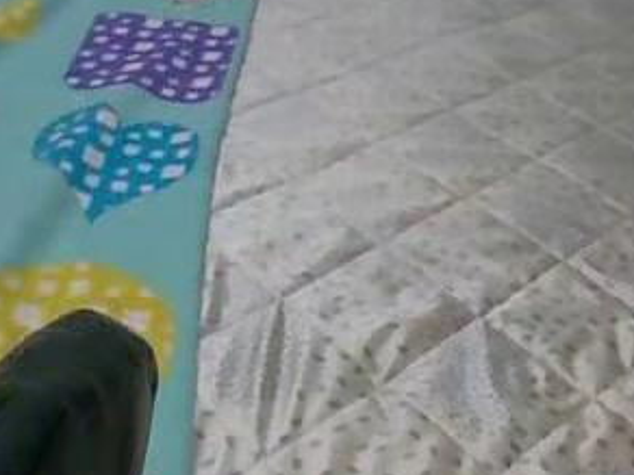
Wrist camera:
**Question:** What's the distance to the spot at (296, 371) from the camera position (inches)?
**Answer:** Looks like 21.3 in.

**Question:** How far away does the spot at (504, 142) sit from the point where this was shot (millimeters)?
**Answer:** The camera is 764 mm from the spot at (504, 142).

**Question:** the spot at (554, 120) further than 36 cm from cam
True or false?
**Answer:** True

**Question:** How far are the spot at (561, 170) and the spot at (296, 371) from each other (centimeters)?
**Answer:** The distance is about 32.8 cm.

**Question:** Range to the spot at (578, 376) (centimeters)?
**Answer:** About 56.6 cm from the camera.

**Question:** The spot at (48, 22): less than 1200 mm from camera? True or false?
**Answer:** True

